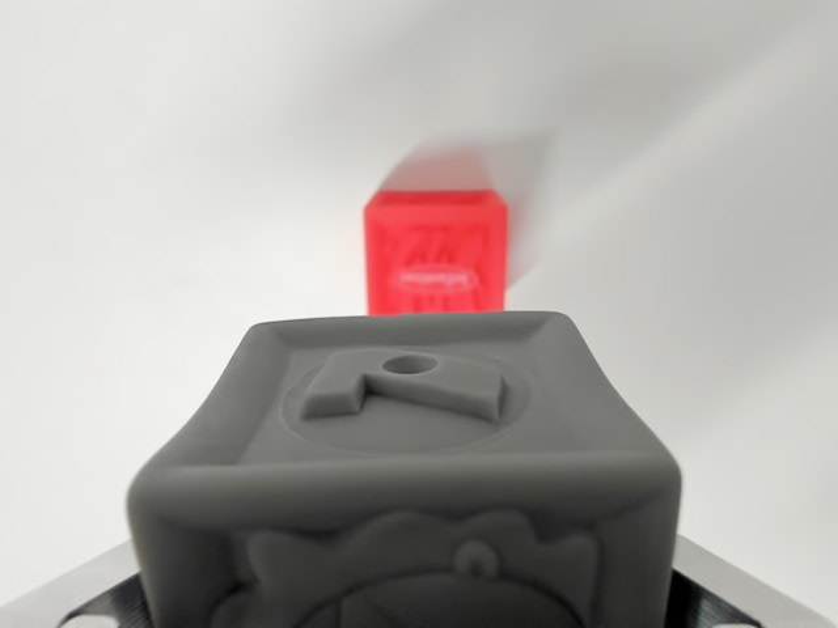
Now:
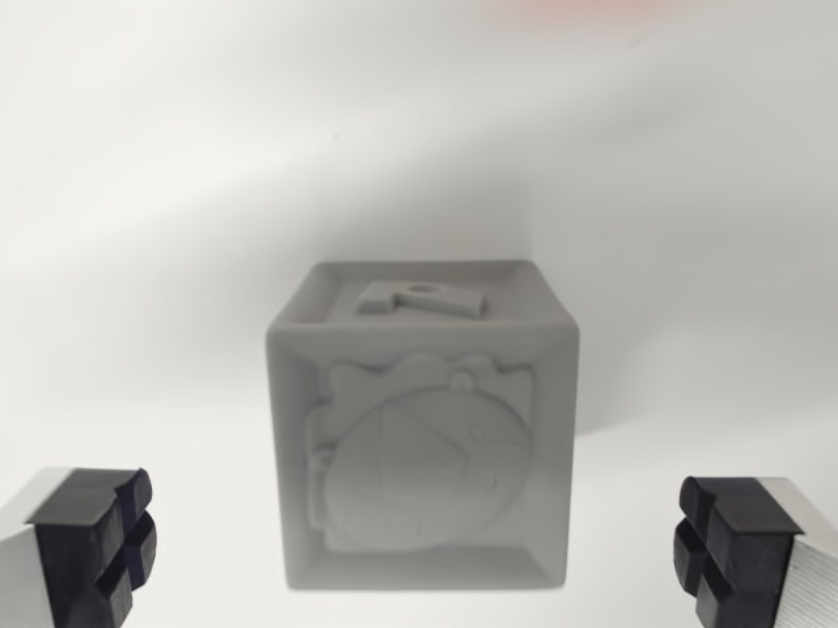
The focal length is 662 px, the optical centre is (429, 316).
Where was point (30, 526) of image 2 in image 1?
out of view
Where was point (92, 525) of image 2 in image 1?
out of view
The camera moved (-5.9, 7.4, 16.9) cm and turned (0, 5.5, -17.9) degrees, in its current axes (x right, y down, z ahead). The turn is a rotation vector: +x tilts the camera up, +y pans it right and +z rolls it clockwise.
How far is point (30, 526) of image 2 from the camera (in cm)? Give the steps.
Match in image 1: out of view, so can't triangulate
Depth ≈ 8.8 cm
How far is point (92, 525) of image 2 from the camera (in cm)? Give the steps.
Match in image 1: out of view, so can't triangulate
Depth ≈ 8.9 cm
